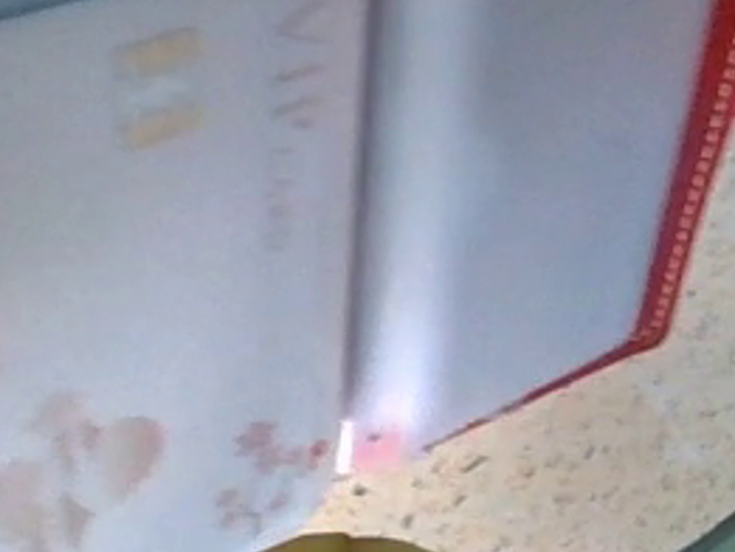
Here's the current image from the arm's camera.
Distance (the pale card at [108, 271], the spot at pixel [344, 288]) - 3.9 cm
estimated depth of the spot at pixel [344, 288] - 14.2 cm
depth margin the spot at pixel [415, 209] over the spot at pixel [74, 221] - 4.3 cm
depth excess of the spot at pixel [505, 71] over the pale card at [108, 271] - 3.3 cm
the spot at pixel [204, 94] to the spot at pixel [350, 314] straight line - 5.2 cm
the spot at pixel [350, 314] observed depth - 15.1 cm
